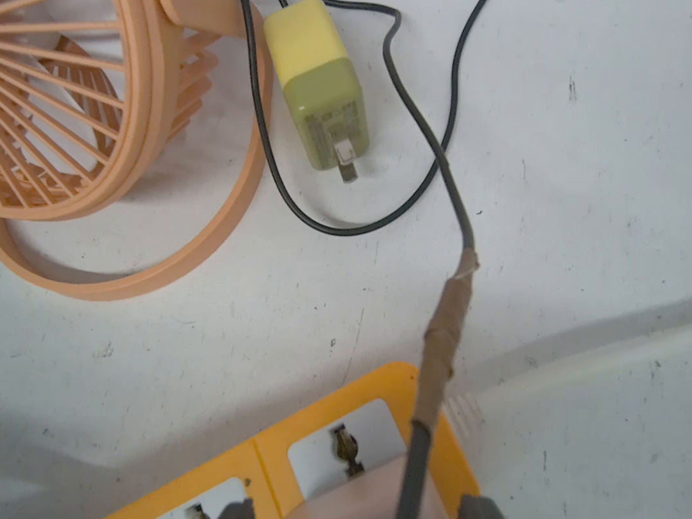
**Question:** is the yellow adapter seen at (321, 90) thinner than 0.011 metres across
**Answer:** no

